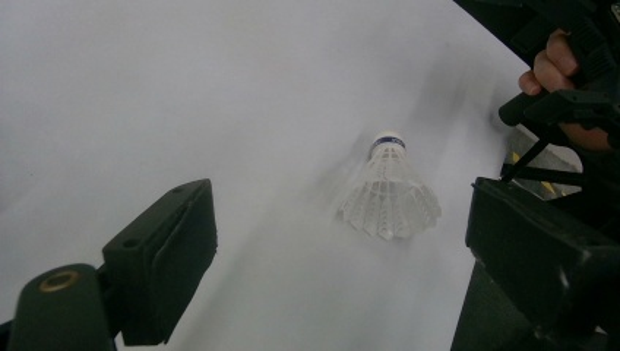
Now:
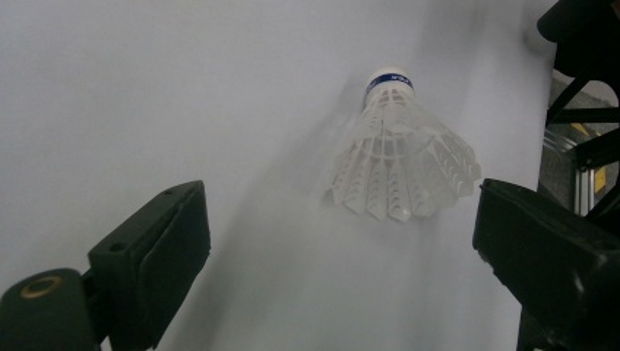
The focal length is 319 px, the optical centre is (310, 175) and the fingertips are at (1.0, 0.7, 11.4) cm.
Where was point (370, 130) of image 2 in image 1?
[375, 177]
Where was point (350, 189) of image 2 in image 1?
[354, 212]
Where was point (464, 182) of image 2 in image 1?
[430, 218]
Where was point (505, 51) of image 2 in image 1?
[474, 125]
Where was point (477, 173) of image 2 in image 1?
[439, 213]
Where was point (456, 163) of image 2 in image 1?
[427, 204]
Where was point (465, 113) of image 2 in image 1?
[440, 168]
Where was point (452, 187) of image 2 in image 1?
[423, 220]
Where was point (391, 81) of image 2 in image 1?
[391, 142]
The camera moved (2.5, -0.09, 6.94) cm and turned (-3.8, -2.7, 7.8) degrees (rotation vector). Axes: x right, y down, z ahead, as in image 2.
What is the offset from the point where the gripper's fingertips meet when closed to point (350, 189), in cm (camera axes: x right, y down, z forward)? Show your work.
In image 1: (354, 212)
Lens distortion: small, but the point shifts too little to triangulate reliably
Depth by eye ≈ 16.4 cm
Right of the camera = (x − centre x) × depth ÷ focal length = (350 − 310) × 16.4 ÷ 319 = 2.1 cm
Down from the camera = (y − centre y) × depth ÷ focal length = (189 − 175) × 16.4 ÷ 319 = 0.7 cm
From the fingertips = (right, down, depth) − fingertips = (2.1, 0.7, 16.4) − (1.0, 0.7, 11.4) = (1.1, 0.0, 5.0) cm
Is that point where the fingertips would close? no
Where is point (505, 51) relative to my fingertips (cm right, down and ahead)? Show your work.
In image 1: (474, 125)
Lens distortion: small
With the camera's turn undone = (474, 125) rotated by (3.8, 2.7, -7.8) degrees = (486, 78)
Shift in y = 78 − 51 = 27 px
Pixels from centre = 78 − 175 = -97 px
Depth = (focal length × move down − pixels from centre × move ahead) ÷ shift = (319 × (-0.09) − (-97) × 6.94) ÷ 27 = (-28.71 − (-673.18)) ÷ 27 = 644.47 ÷ 27 = 23.9 cm
Right of the camera ≈ 14.8 cm
Down from the camera ≈ -9.4 cm
From the fingertips = (right, down, depth) − fingertips = (14.8, -9.4, 23.9) − (1.0, 0.7, 11.4) = (13.8, -10.1, 12.5) cm
Is that point where the fingertips would close? no
